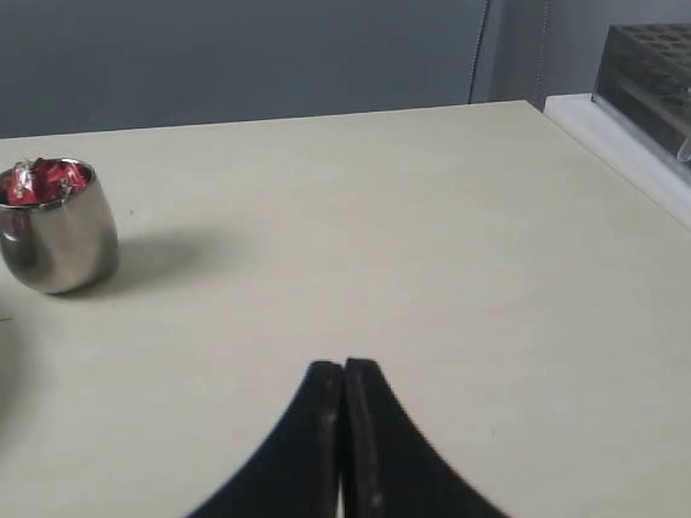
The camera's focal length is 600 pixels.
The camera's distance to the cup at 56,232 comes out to 38.3 cm.
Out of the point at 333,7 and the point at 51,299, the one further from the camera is the point at 333,7.
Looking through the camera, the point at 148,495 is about 30.1 cm away.
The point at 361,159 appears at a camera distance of 58.7 cm.
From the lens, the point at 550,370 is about 36.7 cm away.
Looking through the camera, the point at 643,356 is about 37.7 cm away.
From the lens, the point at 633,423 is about 33.6 cm away.
